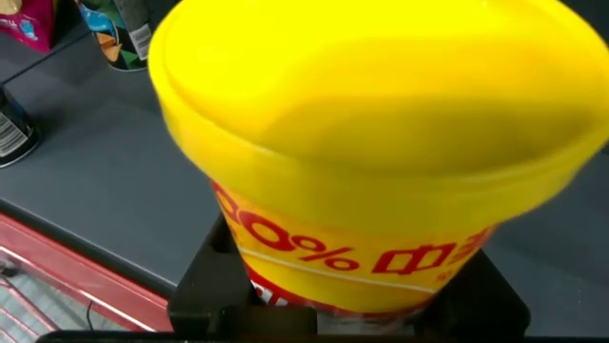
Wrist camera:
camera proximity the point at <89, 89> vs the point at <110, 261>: the point at <110, 261>
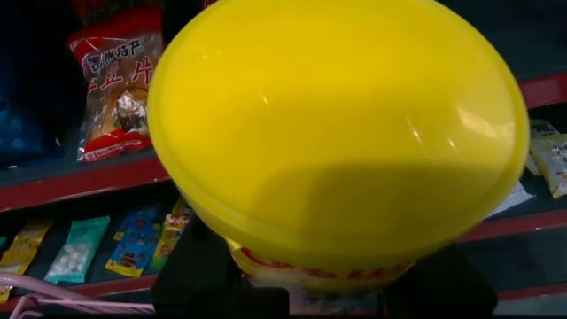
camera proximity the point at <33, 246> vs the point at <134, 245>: the point at <134, 245>
